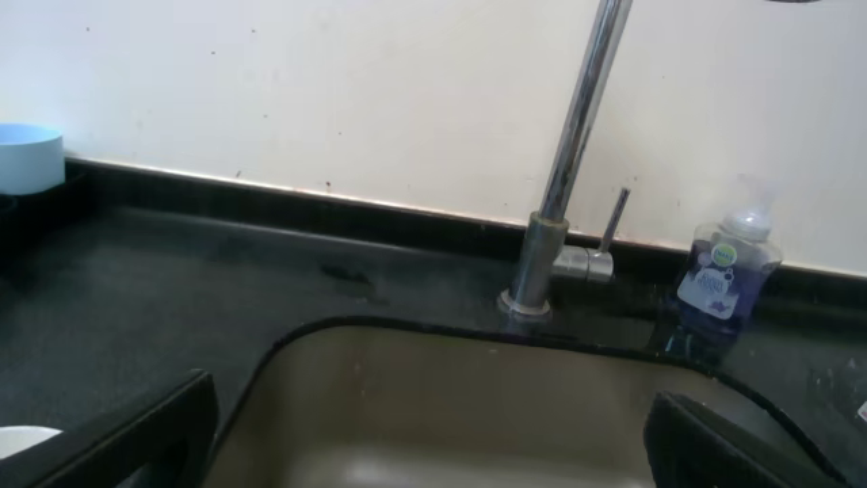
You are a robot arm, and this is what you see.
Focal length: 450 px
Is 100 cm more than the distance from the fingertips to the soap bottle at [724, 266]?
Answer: yes
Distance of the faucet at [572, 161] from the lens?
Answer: approx. 37.4 cm
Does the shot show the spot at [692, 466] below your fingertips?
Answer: yes
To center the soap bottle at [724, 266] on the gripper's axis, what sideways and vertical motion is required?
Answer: right by 28.2 cm; down by 14.5 cm
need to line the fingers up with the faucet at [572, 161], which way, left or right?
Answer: right
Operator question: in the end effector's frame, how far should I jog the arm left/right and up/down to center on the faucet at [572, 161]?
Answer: right by 11.3 cm; down by 3.7 cm
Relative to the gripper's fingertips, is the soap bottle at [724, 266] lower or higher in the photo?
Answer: higher
